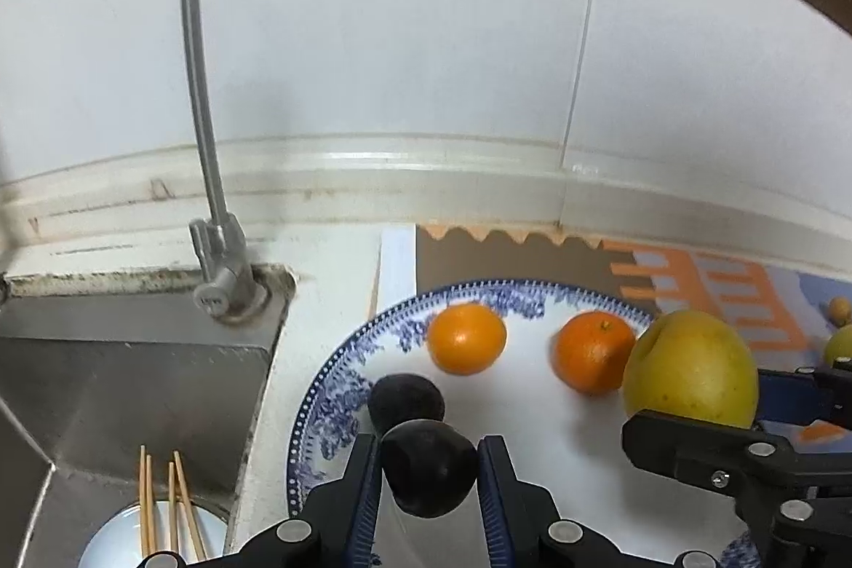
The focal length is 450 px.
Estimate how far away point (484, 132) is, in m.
0.28
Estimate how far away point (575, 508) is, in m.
0.16
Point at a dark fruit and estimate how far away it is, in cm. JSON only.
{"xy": [427, 462], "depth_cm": 10.8}
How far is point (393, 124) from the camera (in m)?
0.28
